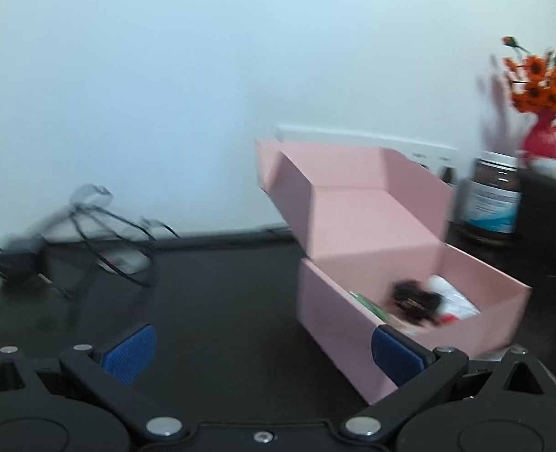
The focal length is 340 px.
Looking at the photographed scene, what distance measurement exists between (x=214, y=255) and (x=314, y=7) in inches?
17.17

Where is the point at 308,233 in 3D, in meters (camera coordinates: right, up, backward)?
(0.025, -0.006, -0.278)

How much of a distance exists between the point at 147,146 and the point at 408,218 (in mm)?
364

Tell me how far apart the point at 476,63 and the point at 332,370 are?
2.560 ft

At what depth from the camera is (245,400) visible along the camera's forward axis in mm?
197

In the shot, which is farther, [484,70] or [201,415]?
[484,70]

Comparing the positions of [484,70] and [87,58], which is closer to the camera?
[87,58]

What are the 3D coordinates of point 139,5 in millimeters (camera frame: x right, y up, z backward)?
(-197, 327, -389)

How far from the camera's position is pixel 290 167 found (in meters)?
0.300

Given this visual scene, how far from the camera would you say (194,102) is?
18.32 inches

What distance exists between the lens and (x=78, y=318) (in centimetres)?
26.1

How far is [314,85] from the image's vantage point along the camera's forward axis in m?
0.525

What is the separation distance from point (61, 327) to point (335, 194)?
0.319 m

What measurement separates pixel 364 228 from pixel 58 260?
14.66 inches

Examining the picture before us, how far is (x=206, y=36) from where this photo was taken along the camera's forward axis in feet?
1.449

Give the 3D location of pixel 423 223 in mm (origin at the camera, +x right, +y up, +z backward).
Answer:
(167, 4, -366)

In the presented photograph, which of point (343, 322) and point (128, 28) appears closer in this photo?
point (343, 322)

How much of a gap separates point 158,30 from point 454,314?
51.5cm

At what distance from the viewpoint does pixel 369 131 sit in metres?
0.586

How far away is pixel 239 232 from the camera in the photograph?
1.674 feet

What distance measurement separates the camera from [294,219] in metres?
0.299

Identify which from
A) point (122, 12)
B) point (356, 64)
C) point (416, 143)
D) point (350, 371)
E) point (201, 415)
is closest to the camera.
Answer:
point (201, 415)

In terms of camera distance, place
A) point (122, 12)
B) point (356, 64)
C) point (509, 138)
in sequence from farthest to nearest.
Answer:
point (509, 138)
point (356, 64)
point (122, 12)
